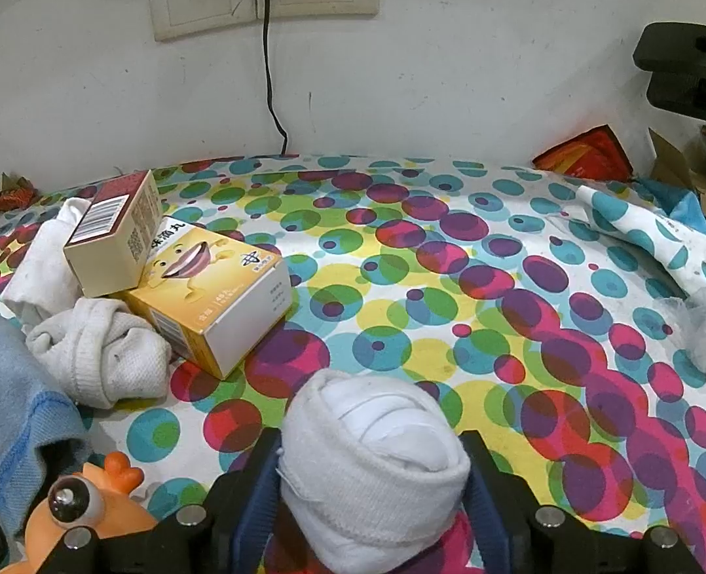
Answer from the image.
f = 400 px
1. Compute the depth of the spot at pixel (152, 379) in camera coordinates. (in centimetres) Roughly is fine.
14
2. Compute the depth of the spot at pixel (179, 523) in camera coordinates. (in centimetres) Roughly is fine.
7
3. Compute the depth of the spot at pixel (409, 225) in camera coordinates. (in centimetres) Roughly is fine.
24
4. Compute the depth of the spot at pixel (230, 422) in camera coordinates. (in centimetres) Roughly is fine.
14
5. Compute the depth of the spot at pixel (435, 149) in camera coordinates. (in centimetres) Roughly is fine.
31
